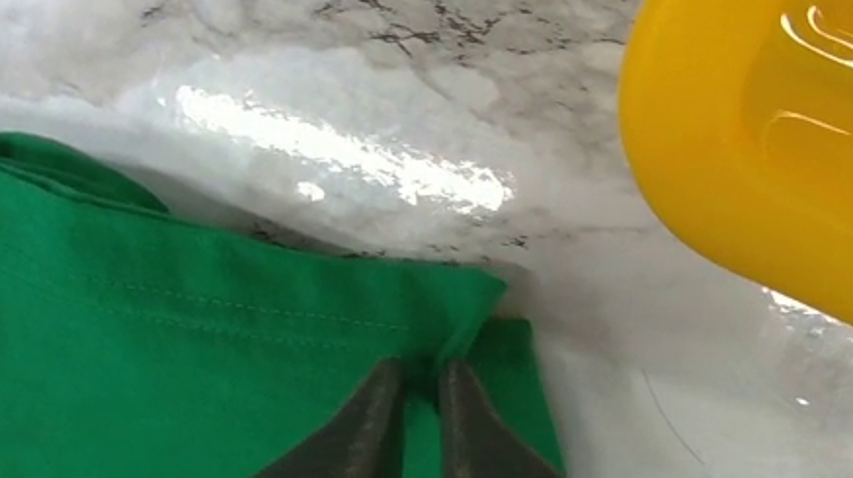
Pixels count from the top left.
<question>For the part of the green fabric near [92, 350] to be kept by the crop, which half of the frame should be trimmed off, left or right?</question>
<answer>right</answer>
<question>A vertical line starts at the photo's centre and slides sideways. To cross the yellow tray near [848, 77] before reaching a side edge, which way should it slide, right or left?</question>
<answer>right</answer>
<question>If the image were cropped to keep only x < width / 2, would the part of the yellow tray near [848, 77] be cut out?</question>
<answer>yes</answer>
